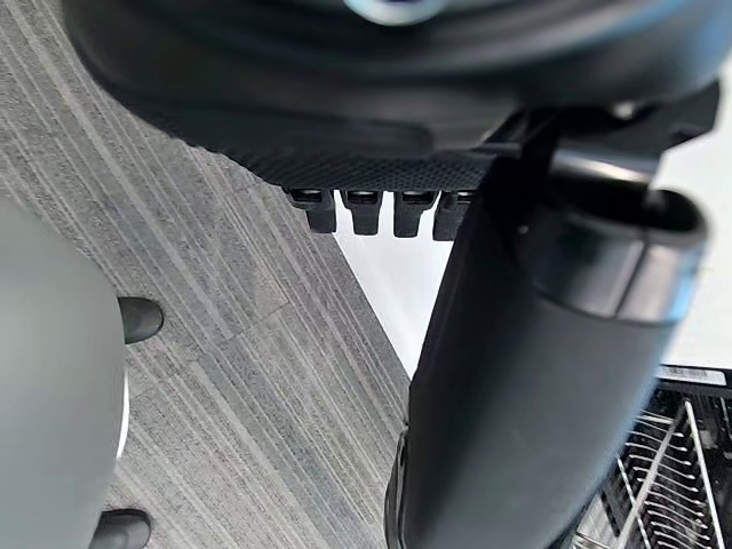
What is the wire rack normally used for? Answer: Holding dishes or other items
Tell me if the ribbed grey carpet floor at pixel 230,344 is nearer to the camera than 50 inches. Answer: Yes
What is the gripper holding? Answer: The gripper doesn't appear to be holding anything that can be seen.
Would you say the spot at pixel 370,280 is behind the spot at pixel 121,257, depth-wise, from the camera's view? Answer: Yes
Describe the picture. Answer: A close-up wrist view shows blurry black robot parts above a grey striped floor, with a white surface and a wire rack at the right and a rounded grey object at the left.
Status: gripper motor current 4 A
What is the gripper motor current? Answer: The gripper motor current is 4 A.
